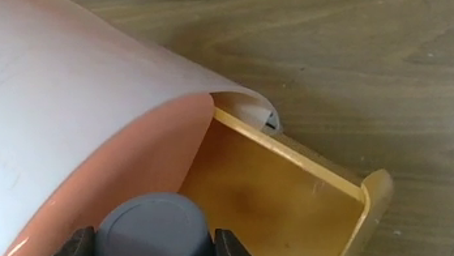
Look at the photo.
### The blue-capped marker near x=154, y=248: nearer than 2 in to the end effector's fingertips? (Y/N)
Y

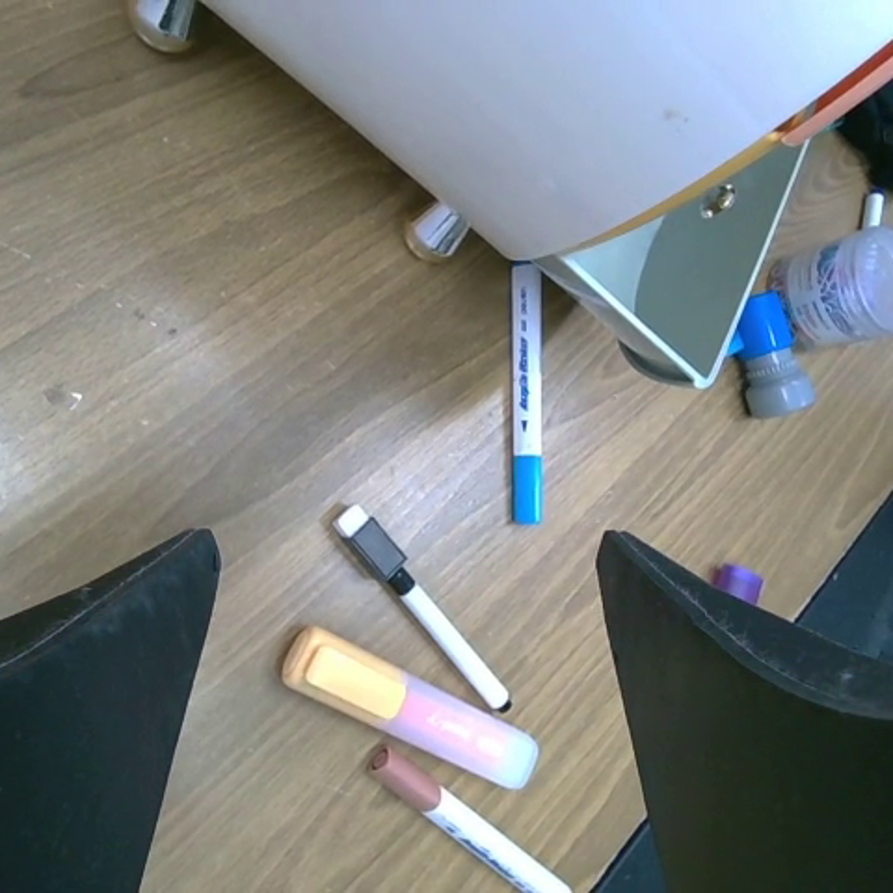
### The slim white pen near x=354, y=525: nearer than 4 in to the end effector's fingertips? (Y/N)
N

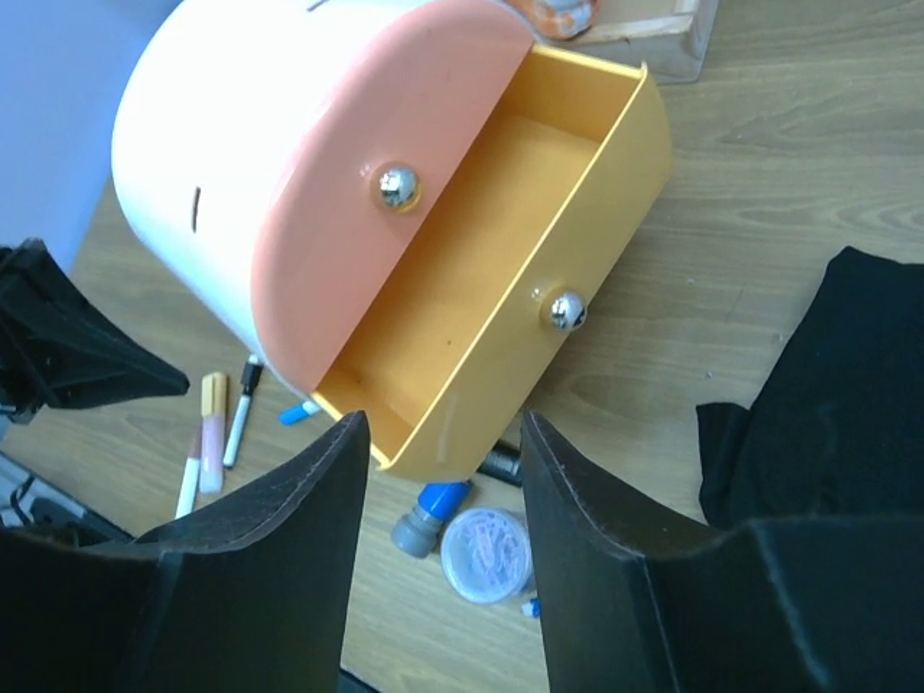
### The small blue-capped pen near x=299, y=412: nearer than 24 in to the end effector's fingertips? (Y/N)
Y

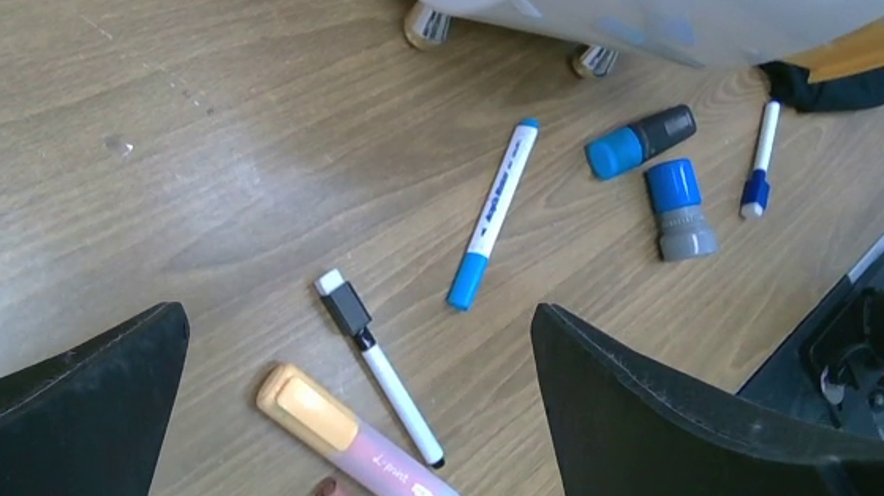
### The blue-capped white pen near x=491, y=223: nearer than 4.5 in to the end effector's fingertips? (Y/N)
N

